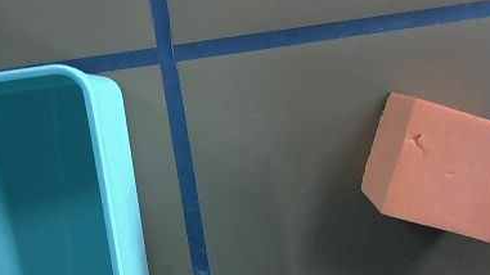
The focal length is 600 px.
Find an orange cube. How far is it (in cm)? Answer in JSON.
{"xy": [444, 167], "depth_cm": 29.8}
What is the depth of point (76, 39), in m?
0.34
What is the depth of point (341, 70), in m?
0.35
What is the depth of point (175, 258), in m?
0.36
